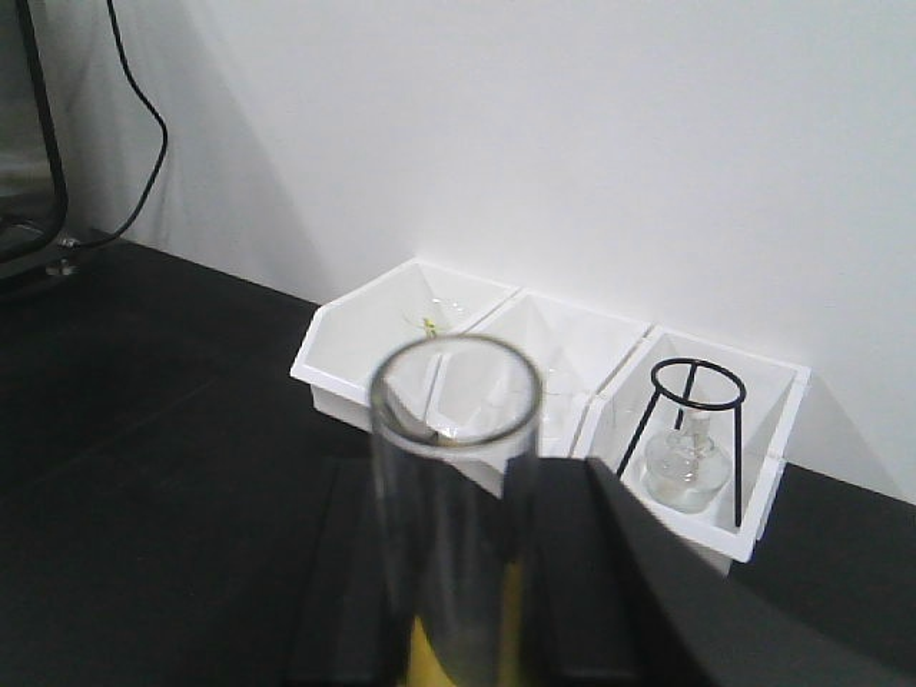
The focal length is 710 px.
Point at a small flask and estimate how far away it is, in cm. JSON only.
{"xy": [689, 468], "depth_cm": 67.3}
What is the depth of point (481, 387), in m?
0.107
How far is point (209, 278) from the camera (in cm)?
110.0
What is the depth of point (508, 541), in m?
0.096
